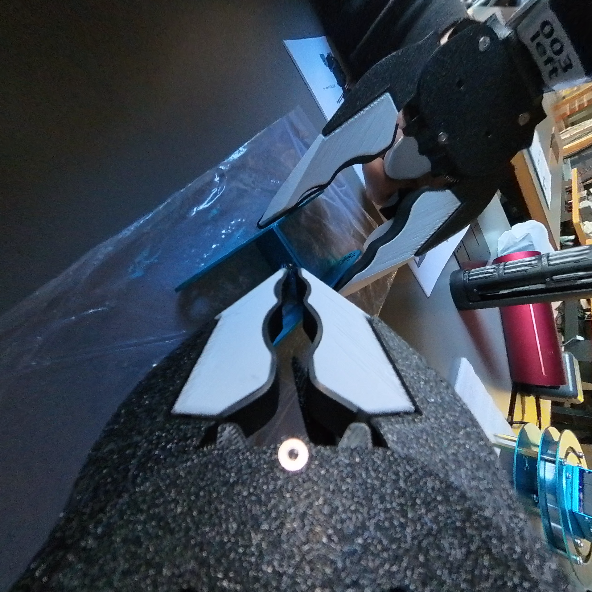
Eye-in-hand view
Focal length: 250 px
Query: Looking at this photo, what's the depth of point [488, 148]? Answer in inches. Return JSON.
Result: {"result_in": 5.6}
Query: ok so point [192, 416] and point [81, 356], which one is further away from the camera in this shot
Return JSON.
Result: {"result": "point [81, 356]"}
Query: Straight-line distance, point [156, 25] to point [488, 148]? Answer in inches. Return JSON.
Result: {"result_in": 8.4}
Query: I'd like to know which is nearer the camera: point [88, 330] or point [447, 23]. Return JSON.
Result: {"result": "point [88, 330]"}
